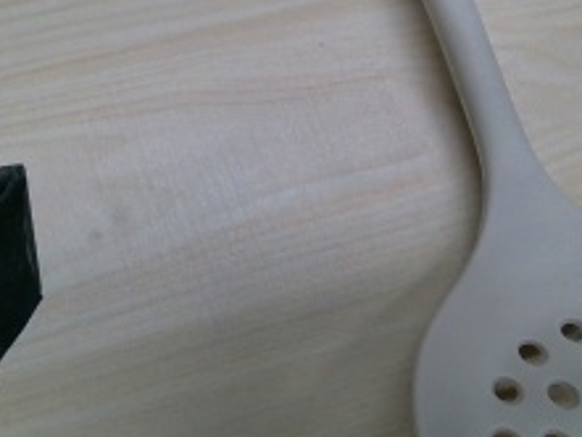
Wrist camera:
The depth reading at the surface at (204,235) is 15.9 cm.
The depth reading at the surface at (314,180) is 16.5 cm.
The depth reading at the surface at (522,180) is 15.7 cm.
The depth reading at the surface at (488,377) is 13.8 cm.
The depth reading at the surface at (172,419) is 14.4 cm.
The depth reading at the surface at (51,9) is 18.1 cm.
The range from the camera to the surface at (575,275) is 15.2 cm.
